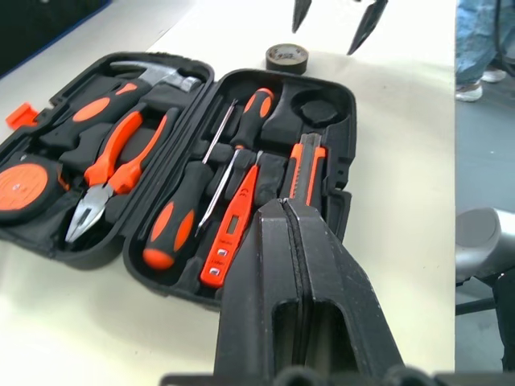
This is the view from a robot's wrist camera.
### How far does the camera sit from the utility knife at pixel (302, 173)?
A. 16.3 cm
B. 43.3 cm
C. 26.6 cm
C. 26.6 cm

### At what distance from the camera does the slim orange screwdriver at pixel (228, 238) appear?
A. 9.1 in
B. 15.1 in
A. 9.1 in

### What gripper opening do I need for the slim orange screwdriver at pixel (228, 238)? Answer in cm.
1.9 cm

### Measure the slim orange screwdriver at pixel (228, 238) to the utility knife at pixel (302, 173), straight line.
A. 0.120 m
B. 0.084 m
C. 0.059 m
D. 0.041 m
B. 0.084 m

